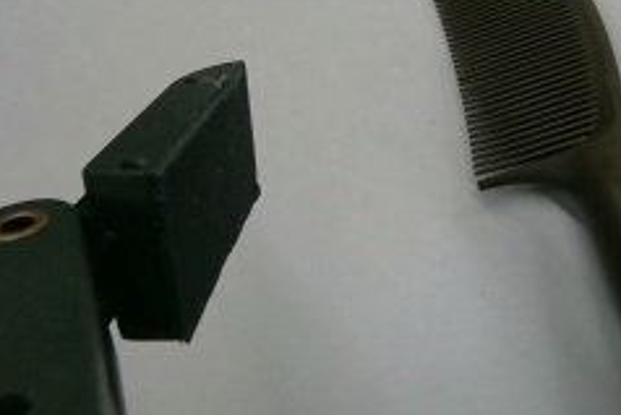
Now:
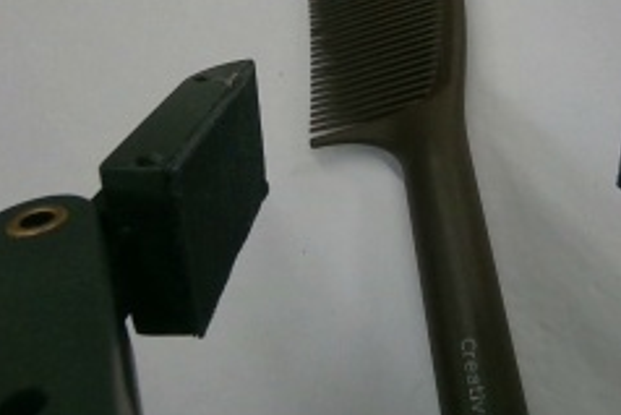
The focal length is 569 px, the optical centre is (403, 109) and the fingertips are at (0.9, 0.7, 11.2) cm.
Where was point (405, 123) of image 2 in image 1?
[574, 161]
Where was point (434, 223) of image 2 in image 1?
out of view
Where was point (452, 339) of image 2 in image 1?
out of view
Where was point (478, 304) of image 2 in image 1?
out of view
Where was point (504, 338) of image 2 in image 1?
out of view
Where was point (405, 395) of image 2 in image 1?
out of view
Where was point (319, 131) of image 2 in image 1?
[485, 174]
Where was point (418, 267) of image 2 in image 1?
[616, 303]
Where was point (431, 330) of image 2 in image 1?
out of view
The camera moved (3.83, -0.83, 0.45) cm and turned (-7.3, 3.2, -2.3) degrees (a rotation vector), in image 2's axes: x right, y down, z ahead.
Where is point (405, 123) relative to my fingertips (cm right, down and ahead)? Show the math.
Match in image 1: (574, 161)
Lens distortion: small
Corrected for the turn = (574, 161) rotated by (7.3, -3.2, 2.3) degrees = (538, 94)
Disparity in x = 538 - 405 = 133 px
Pixels from centre = 538 - 403 = 135 px
Depth = (focal length * move right - pixels from centre * move ahead) / disparity = (569 * 3.83 - 135 * 0.45) / 133 = (2179.27 - 60.75) / 133 = 2118.52 / 133 = 15.9 cm
Right of the camera = (x - centre x) * depth / focal length = (405 - 403) * 15.9 / 569 = 0.1 cm
Down from the camera = (y - centre y) * depth / focal length = (123 - 109) * 15.9 / 569 = 0.4 cm
Offset = (right, down, depth) - fingertips = (0.1, 0.4, 15.9) - (0.9, 0.7, 11.2) = (-0.8, -0.3, 4.7) cm
Between the fingers? no
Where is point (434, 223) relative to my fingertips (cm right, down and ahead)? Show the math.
Match in image 1: out of view, so can't triangulate
Estimated depth ~ 13.8 cm
Right of the camera = (x - centre x) * depth / focal length = (434 - 403) * 13.8 / 569 = 0.8 cm
Down from the camera = (y - centre y) * depth / focal length = (223 - 109) * 13.8 / 569 = 2.8 cm
Offset = (right, down, depth) - fingertips = (0.8, 2.8, 13.8) - (0.9, 0.7, 11.2) = (-0.1, 2.1, 2.6) cm
Between the fingers? no
